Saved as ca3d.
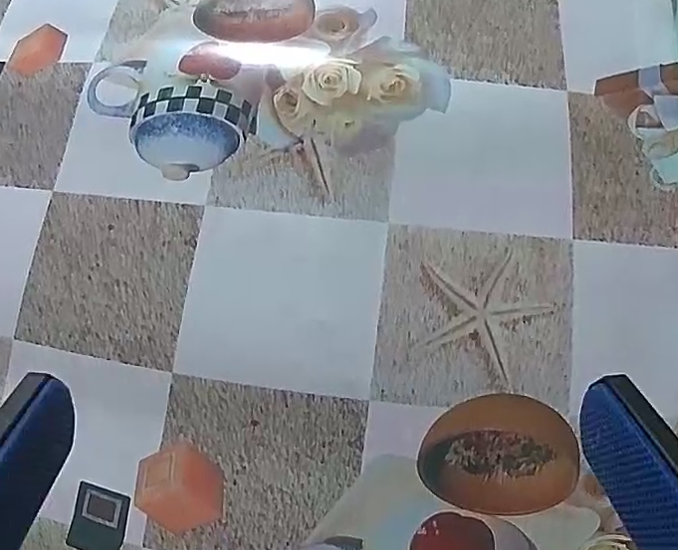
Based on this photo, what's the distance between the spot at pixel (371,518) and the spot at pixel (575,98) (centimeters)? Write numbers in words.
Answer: seventeen centimetres
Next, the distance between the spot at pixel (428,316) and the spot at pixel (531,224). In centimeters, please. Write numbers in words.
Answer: five centimetres
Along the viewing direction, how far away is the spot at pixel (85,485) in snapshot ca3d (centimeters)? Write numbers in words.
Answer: nineteen centimetres
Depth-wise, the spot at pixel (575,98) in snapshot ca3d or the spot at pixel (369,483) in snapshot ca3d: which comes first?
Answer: the spot at pixel (369,483) in snapshot ca3d
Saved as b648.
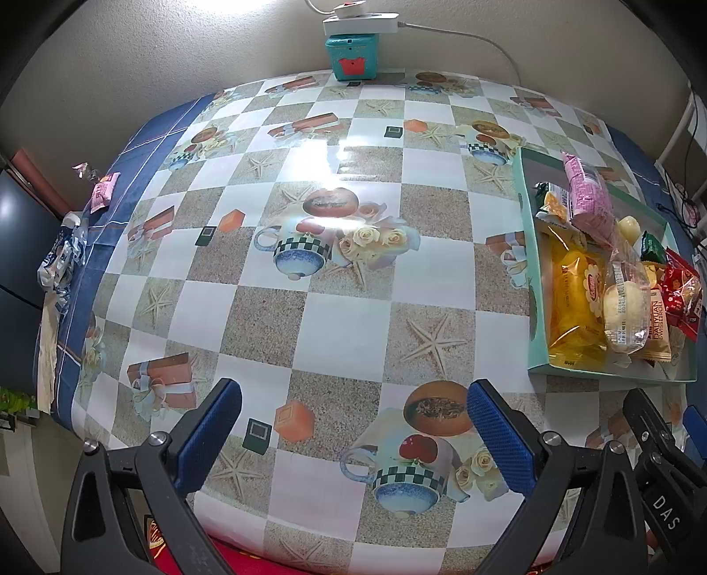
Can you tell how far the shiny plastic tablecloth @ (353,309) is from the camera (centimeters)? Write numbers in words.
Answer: twenty-one centimetres
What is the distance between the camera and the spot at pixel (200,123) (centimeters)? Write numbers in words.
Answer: thirty-six centimetres
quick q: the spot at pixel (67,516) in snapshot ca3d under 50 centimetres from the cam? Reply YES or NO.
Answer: YES
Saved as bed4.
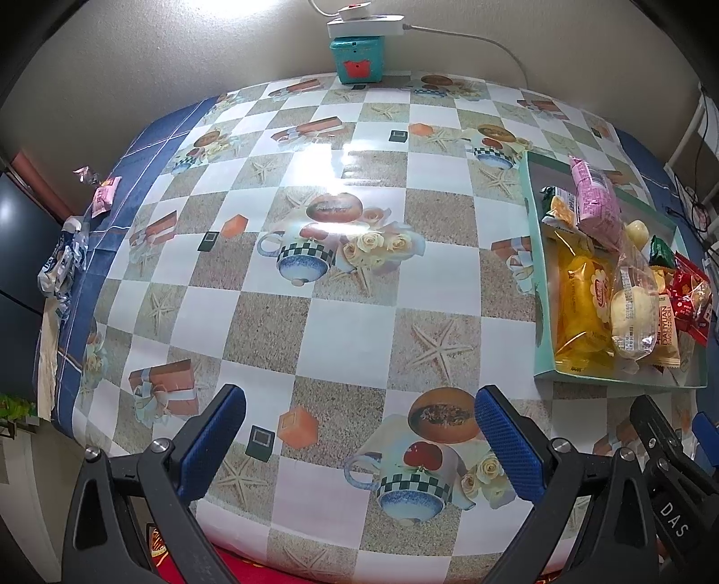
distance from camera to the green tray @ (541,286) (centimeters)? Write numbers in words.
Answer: eighteen centimetres
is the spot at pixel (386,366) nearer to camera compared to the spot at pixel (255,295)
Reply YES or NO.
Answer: YES
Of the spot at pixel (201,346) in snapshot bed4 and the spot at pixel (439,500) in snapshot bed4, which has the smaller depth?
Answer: the spot at pixel (439,500) in snapshot bed4
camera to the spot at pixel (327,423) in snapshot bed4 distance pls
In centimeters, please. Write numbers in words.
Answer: eighteen centimetres
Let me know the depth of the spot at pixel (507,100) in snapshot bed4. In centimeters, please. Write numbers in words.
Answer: thirty-one centimetres
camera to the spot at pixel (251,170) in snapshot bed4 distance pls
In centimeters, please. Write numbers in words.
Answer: twenty-nine centimetres
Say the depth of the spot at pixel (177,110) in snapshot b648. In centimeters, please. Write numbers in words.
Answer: forty-two centimetres
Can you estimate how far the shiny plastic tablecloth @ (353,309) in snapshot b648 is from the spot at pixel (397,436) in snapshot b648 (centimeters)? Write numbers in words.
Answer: ten centimetres
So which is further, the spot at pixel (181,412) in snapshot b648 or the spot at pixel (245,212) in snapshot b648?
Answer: the spot at pixel (245,212) in snapshot b648
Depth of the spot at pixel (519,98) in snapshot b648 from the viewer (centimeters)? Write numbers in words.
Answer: thirty centimetres
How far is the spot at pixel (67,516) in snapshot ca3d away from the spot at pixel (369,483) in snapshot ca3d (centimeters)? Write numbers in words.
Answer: eleven centimetres
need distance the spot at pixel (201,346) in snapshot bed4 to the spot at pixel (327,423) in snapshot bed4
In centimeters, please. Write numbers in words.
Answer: thirteen centimetres
